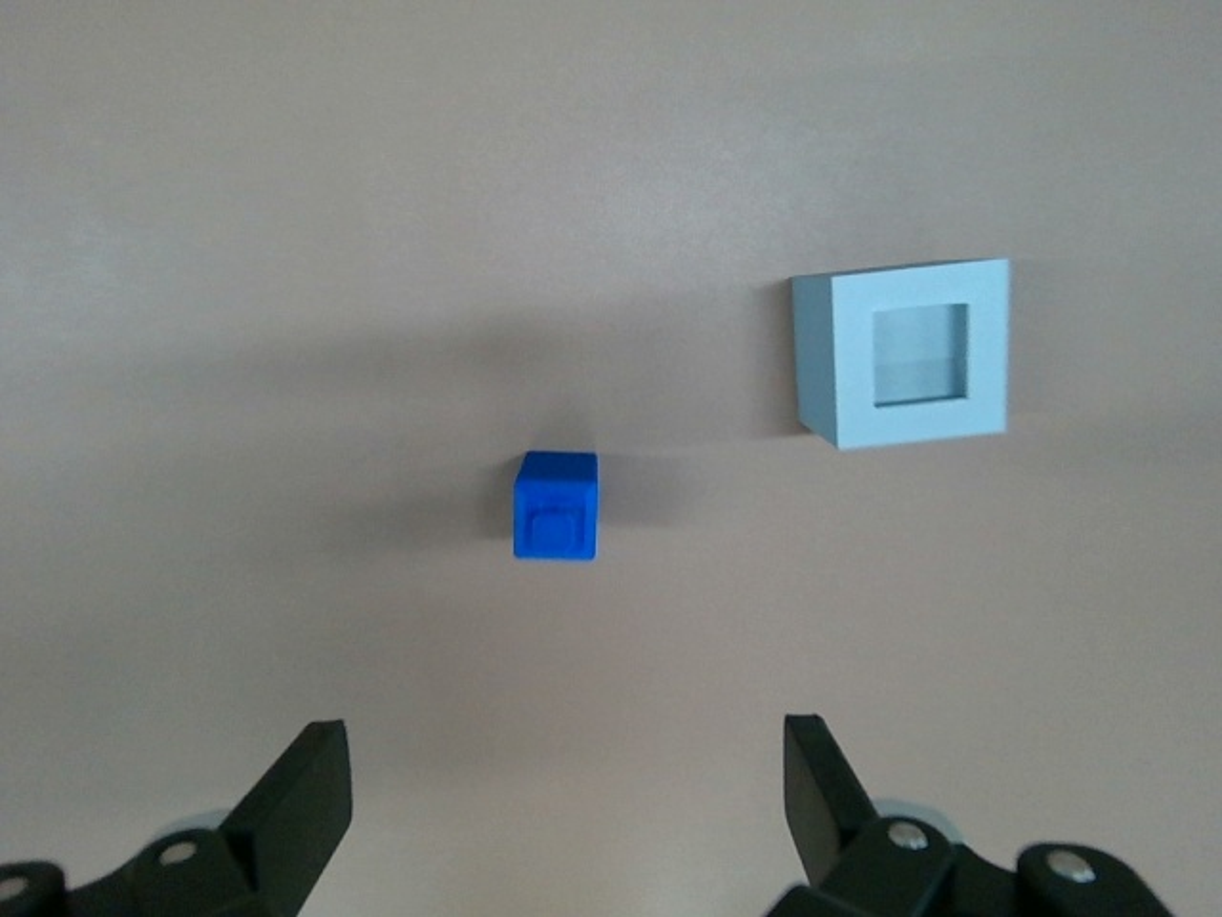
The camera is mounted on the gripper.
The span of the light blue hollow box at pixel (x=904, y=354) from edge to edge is 0.11m.
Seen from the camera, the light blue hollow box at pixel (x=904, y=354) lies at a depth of 0.39m.
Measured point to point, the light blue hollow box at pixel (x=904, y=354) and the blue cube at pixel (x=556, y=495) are 0.20m apart.
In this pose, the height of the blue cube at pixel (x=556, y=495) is 0.08m.
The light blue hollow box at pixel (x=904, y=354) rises 0.08m from the table.
